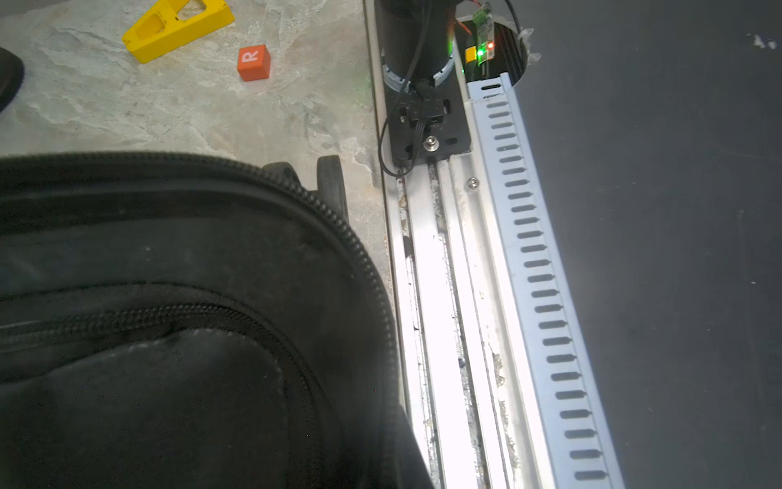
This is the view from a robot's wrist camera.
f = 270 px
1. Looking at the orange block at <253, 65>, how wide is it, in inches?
1.4 inches
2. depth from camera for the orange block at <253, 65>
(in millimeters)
292 millimeters
